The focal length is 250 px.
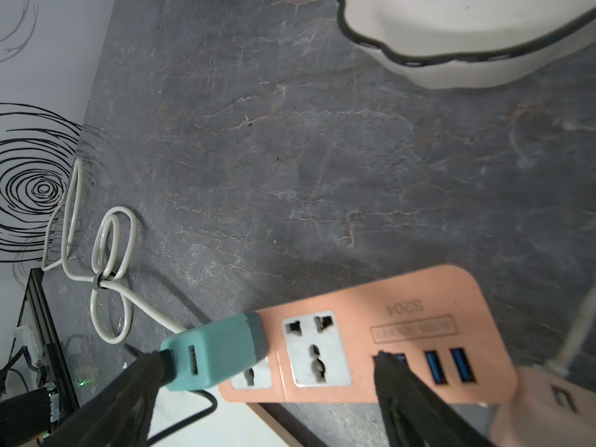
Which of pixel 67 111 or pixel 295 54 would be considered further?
pixel 67 111

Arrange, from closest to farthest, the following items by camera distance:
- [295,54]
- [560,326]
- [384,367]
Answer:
[384,367] < [560,326] < [295,54]

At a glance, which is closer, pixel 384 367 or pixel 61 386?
pixel 384 367

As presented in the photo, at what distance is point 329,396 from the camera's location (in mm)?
130

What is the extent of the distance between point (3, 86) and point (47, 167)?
0.464 feet

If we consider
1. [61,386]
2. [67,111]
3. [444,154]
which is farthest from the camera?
[67,111]

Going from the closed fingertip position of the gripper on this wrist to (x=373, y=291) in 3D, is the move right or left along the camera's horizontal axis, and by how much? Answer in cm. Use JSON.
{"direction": "right", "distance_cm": 4.6}

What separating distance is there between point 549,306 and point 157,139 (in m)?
0.35

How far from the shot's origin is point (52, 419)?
0.33 metres

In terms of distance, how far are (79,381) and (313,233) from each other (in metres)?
0.43

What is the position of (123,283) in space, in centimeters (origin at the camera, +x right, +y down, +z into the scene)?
(-22.5, 7.2, 29.7)

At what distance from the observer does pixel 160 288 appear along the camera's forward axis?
25.8 centimetres

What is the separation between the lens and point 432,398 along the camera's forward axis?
0.07m

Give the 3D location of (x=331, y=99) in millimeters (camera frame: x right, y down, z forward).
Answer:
(22, -81, 179)

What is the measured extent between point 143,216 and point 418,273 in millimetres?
298

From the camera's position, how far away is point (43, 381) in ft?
1.22

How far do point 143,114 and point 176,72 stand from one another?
7.4cm

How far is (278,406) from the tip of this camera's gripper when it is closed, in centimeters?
10.8

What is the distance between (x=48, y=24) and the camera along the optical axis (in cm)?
38.6

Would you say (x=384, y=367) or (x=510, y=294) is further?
(x=510, y=294)

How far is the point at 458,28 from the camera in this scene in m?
0.14

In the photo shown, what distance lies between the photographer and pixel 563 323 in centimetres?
11.9

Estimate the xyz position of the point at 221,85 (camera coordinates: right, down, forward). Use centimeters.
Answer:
(-7.7, -12.7, 23.8)

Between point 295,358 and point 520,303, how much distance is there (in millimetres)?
109

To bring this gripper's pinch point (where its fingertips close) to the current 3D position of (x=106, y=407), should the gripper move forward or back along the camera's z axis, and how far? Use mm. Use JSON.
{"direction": "back", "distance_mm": 35}

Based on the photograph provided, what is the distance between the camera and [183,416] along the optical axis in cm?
20.5

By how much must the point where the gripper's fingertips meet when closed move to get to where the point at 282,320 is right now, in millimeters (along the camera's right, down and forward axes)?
(1, 3, 53)
